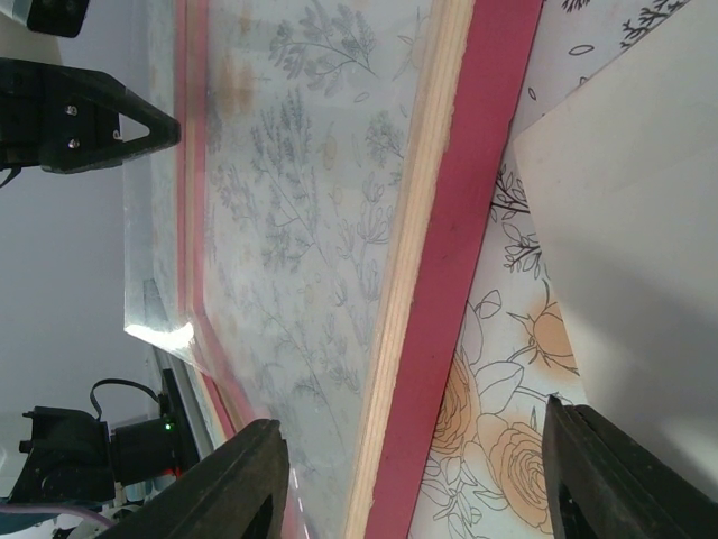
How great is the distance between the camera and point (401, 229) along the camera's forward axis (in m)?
0.124

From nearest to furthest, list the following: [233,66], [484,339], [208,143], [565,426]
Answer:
[565,426], [484,339], [233,66], [208,143]

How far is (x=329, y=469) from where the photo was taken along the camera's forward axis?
0.746 ft

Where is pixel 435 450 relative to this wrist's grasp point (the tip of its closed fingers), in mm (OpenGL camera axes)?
(14, -24, -58)

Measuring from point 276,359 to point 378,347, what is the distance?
0.507 feet

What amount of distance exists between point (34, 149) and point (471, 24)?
0.335 metres

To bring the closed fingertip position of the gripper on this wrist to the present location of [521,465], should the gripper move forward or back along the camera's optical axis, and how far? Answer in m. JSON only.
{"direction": "forward", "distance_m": 0.026}

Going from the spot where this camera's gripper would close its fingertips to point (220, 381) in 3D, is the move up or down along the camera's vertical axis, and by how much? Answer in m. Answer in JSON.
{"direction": "down", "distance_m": 0.054}

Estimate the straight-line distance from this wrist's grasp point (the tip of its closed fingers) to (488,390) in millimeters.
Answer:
42

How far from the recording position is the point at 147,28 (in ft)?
1.953

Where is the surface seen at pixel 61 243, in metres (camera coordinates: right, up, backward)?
(-0.413, 0.037, -0.709)

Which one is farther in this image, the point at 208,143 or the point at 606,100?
the point at 208,143

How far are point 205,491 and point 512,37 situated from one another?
0.338 feet

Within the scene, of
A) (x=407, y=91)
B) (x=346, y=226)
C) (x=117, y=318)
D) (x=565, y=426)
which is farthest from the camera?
(x=117, y=318)

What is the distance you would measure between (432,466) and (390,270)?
0.070m

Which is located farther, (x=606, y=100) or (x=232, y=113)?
(x=232, y=113)

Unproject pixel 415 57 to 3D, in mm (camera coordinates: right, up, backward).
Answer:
(18, 65, -147)

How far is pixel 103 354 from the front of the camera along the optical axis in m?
0.816

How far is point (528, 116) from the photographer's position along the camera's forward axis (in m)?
0.110

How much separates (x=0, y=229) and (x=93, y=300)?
154mm

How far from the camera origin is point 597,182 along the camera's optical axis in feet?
0.309

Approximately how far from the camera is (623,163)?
0.293 feet

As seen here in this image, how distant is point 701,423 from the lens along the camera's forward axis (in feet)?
0.262

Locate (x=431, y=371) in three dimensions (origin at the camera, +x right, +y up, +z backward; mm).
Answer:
(22, -30, -140)

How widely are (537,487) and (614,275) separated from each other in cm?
5.8

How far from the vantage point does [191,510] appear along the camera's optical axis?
0.060 metres

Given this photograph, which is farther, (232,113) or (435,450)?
(232,113)
